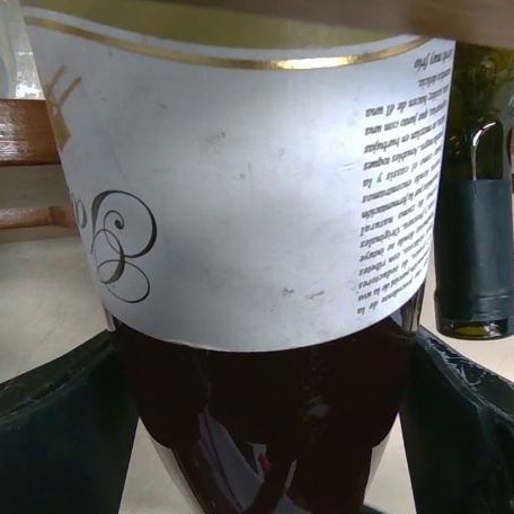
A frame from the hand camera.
How far away from the fingertips is the white label at (251,173)?
0.09 meters
